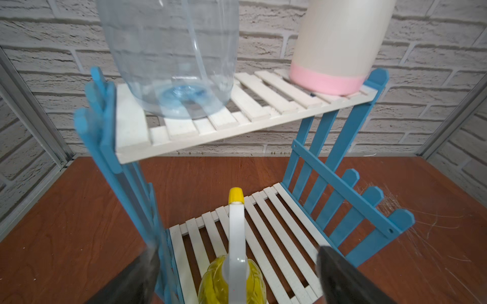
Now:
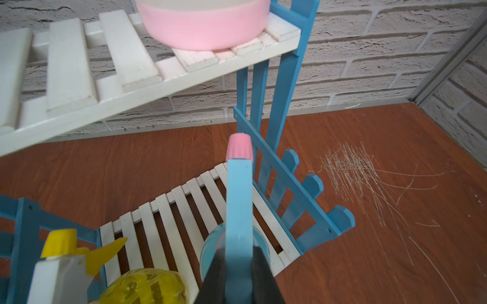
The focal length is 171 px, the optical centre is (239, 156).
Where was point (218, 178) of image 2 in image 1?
[268, 198]
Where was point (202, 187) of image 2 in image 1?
[254, 204]
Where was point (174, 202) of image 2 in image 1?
hidden
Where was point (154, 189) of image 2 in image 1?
[210, 203]
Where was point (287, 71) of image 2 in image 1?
[357, 115]
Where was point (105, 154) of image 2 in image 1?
[166, 170]
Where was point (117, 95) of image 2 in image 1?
[304, 109]
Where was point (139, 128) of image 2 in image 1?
[190, 153]
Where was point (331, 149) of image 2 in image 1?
[359, 186]
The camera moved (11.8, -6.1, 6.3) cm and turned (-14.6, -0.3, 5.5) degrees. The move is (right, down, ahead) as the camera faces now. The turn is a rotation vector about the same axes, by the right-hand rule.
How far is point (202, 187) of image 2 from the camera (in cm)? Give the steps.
In image 1: (254, 204)
Lens distortion: small
Without the rotation = (254, 204) rotated by (14.6, 0.3, -5.5) degrees = (257, 158)
Parallax in x = 257 - 202 = 55 px
Pixels from centre = 257 - 239 = 18 px
Depth = (focal length · move right - pixels from centre · move ahead) / parallax = (171 · 11.8 - 18 · 6.3) / 55 = (2017.8 - 113.4) / 55 = 1904.4 / 55 = 34.6 cm
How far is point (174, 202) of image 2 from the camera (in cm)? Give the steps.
In image 1: hidden, so can't triangulate
Estimated depth ≈ 33.7 cm
